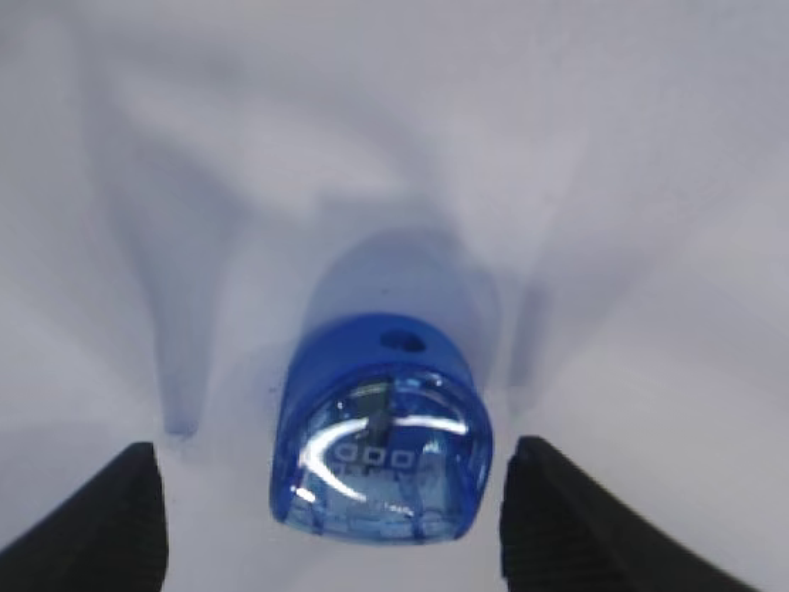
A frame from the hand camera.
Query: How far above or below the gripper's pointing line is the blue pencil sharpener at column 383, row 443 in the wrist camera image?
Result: The up/down offset of the blue pencil sharpener at column 383, row 443 from the tool axis, in the end effector's frame, is 0.7 cm up.
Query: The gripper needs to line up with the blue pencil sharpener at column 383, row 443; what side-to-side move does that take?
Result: Measured sideways from the fingers, the position of the blue pencil sharpener at column 383, row 443 is 0.9 cm to the right.
